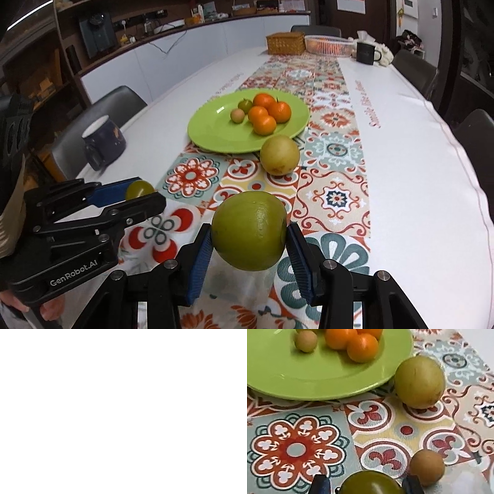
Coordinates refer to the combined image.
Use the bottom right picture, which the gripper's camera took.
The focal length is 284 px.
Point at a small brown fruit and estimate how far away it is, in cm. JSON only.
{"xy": [427, 466], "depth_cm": 20.3}
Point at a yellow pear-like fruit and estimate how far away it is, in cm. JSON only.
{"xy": [419, 382], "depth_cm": 24.7}
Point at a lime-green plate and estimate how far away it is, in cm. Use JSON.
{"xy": [276, 370], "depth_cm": 29.7}
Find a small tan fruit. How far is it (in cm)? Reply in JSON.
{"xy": [305, 340], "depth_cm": 31.1}
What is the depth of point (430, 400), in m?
0.25
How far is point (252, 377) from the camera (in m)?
0.27
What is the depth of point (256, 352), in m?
0.31
